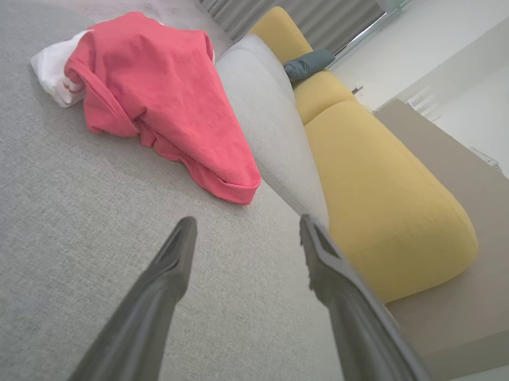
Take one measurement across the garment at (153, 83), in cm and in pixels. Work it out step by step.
Real size ≈ 17.7 cm
Opposite edges: (78, 45), (241, 129)
Size in pixels = √((241 - 78)² + (129 - 45)²) = 183 px
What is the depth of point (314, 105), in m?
1.735
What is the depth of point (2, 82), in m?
0.191
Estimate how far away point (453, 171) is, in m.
1.069
